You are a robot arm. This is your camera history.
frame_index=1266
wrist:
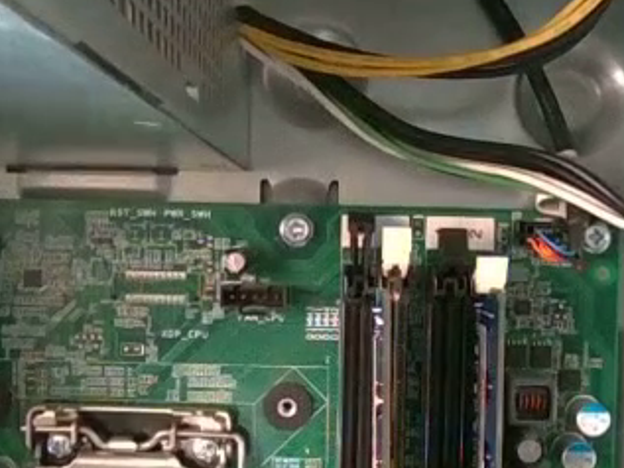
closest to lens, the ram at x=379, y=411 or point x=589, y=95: The ram at x=379, y=411
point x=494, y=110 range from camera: 19.8 centimeters
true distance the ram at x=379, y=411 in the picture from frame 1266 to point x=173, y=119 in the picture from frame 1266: 8.3 centimeters
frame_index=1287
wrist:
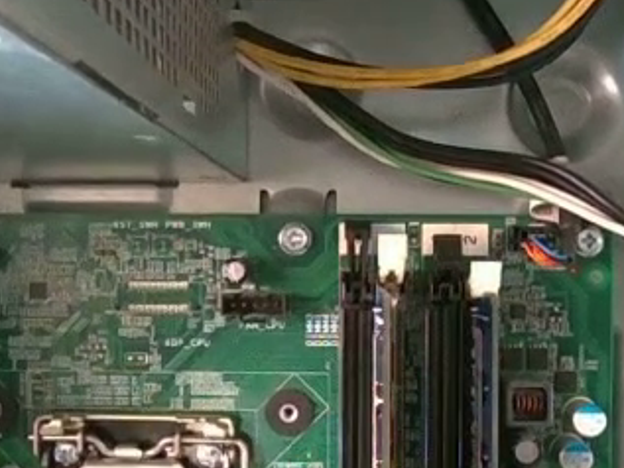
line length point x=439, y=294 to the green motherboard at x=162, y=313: 6.9 centimeters
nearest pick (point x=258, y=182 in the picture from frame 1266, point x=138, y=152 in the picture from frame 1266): Point x=138, y=152 in the picture from frame 1266
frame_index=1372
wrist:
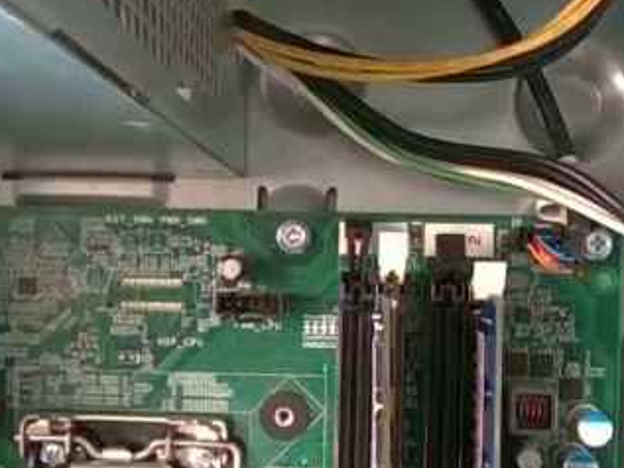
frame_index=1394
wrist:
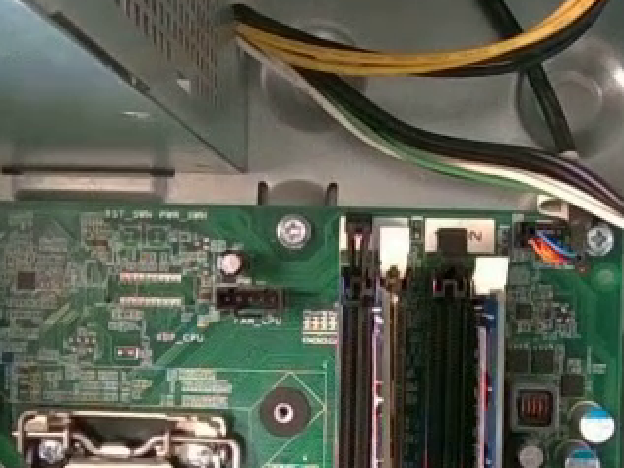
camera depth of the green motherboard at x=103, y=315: 19.0 centimeters
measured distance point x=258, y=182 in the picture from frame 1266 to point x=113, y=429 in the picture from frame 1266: 7.1 centimeters
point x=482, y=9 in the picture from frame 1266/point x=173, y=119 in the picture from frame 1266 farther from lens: Point x=482, y=9 in the picture from frame 1266
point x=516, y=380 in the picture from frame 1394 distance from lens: 18.1 centimeters
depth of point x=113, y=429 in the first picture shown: 19.0 centimeters
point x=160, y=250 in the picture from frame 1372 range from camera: 19.1 centimeters
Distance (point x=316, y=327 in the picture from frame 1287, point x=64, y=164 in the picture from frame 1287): 7.1 centimeters
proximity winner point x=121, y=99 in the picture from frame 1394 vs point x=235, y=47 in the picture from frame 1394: Point x=121, y=99 in the picture from frame 1394
